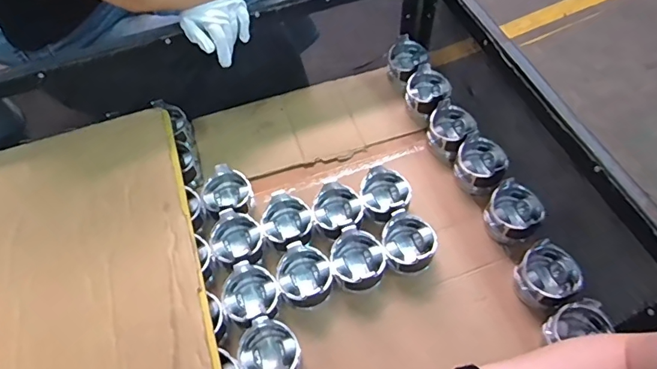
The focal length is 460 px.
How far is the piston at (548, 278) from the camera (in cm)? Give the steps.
Opposite edges: (522, 301), (570, 254)
Actual size ≈ 10.3 cm
Size in pixels = sqrt((570 - 522)^2 + (301 - 254)^2) = 67 px
Distance = focal length * actual size / size in pixels = 460 * 10.3 / 67 = 70.7 cm
